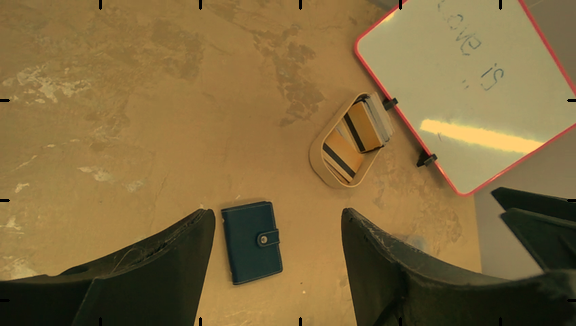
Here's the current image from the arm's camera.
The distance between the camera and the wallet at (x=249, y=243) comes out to 0.41 m.
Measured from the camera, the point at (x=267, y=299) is 0.43 m away.
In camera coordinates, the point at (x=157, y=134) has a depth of 0.39 m.
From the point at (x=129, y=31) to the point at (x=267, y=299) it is 0.42 m.
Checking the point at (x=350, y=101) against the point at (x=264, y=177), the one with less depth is the point at (x=264, y=177).
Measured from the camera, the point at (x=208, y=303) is 0.39 m away.
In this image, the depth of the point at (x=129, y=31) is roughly 0.39 m.
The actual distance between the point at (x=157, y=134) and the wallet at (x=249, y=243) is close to 0.19 m.
